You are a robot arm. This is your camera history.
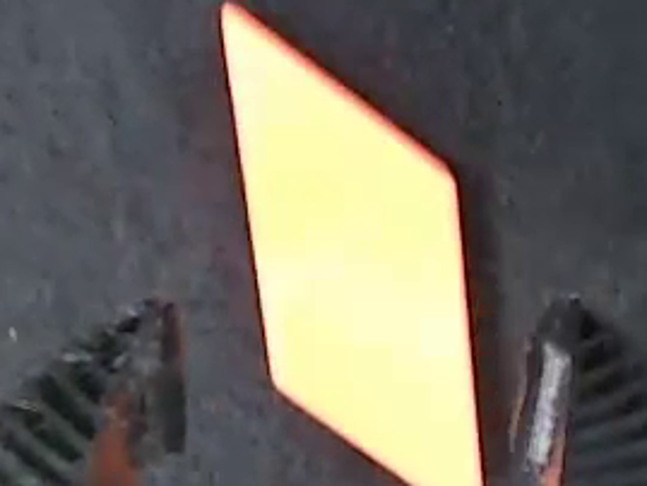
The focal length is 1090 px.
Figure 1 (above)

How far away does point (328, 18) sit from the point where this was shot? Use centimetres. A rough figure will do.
13
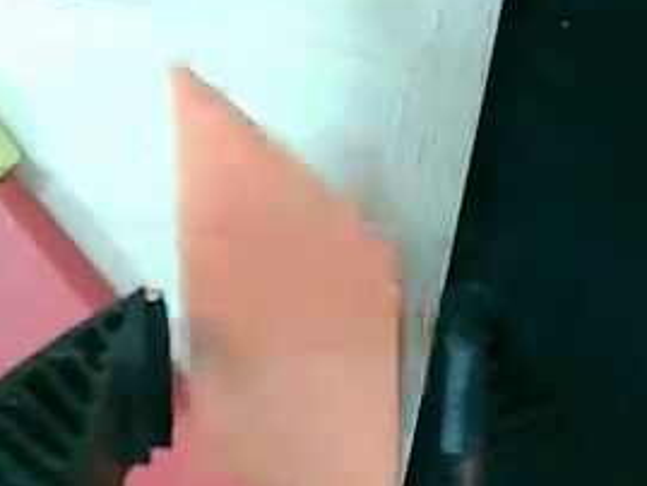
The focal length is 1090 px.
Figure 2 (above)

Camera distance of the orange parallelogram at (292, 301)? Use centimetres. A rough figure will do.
15
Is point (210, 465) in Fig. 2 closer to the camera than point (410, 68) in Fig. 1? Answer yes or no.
No
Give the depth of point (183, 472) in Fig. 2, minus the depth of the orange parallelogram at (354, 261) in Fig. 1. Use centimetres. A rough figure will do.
3
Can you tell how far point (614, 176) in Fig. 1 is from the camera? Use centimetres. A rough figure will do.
14
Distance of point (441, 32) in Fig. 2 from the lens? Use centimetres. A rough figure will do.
14
